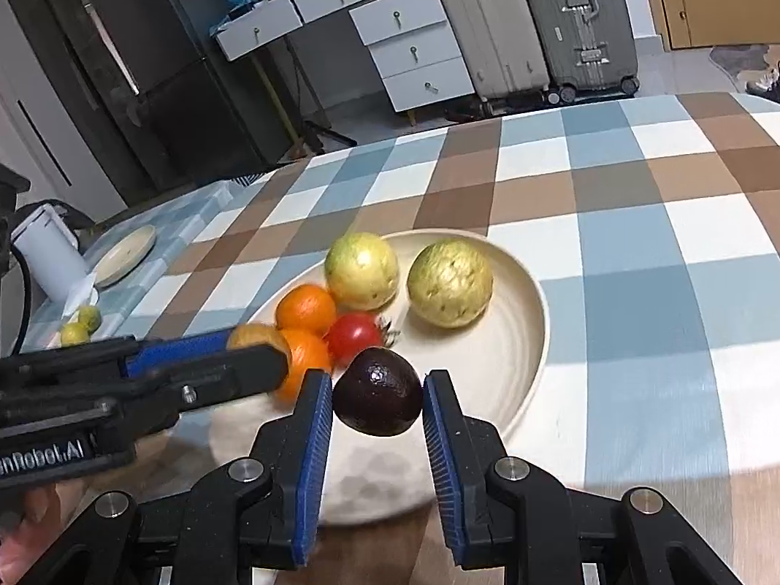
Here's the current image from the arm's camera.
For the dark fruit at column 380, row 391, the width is 2.4 cm.
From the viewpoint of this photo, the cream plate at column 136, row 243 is 90.3 cm away.
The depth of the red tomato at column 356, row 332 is 24.7 cm.
